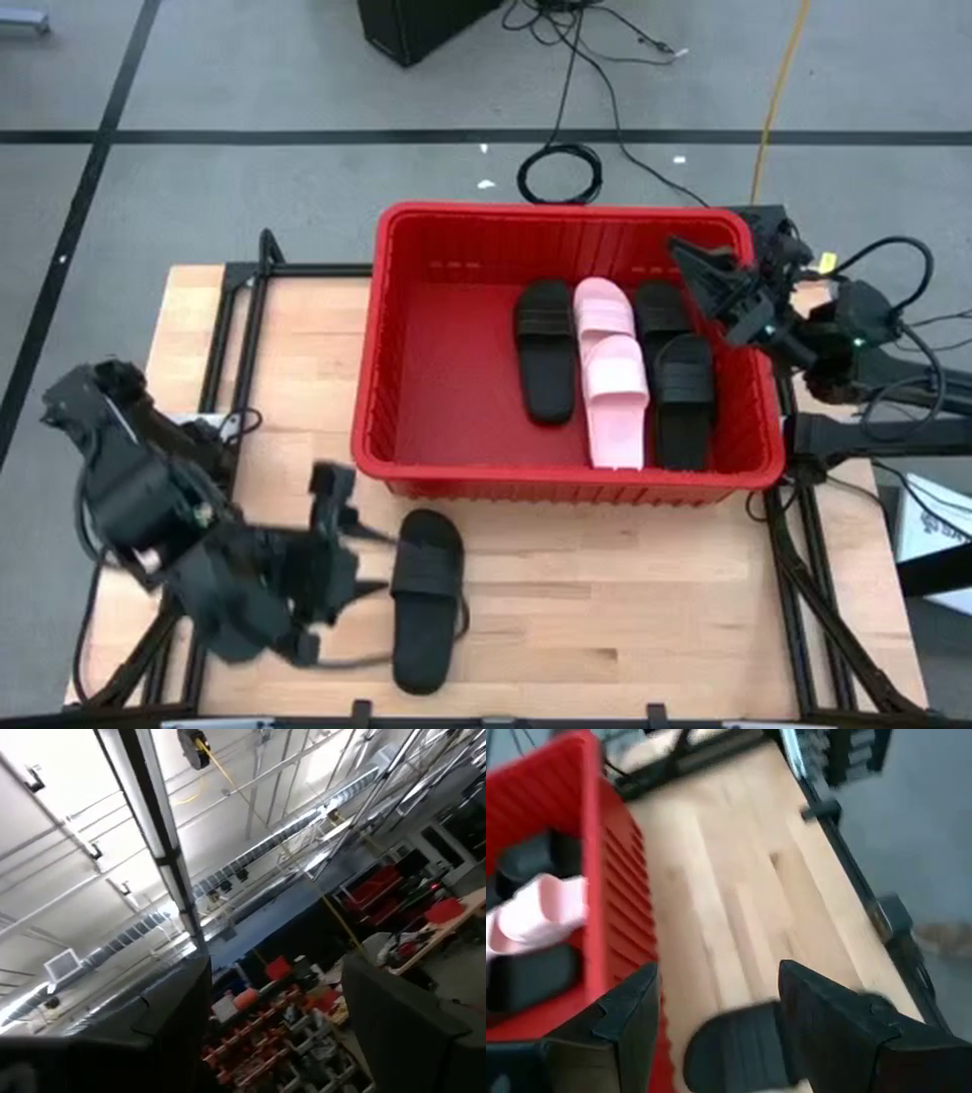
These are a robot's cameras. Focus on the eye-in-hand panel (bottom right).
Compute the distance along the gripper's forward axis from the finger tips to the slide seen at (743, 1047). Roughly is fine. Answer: 20 cm.
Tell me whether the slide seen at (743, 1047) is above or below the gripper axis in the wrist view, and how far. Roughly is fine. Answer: Down 21 cm.
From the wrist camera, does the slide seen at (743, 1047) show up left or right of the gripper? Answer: Right.
